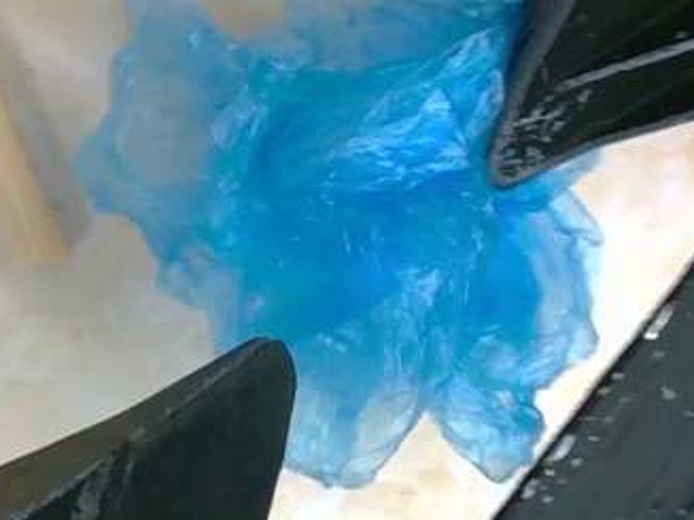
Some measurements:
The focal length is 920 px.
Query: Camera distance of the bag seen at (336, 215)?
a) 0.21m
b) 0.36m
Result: a) 0.21m
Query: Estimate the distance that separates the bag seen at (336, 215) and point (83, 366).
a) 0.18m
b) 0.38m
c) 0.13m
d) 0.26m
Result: c) 0.13m
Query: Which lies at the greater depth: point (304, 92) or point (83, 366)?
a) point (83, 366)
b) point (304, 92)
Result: a) point (83, 366)
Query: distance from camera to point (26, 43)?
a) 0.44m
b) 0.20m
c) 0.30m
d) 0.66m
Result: c) 0.30m
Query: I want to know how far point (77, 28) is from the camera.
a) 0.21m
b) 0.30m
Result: b) 0.30m
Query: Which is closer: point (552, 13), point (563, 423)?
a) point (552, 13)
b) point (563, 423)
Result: a) point (552, 13)
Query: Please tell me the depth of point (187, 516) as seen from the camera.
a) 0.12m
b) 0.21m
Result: a) 0.12m
